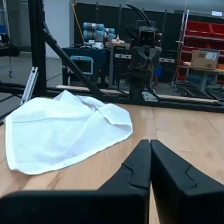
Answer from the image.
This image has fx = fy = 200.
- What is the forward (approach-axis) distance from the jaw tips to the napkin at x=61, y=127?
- 33.0 cm
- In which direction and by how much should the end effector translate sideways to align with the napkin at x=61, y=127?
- left 17.0 cm
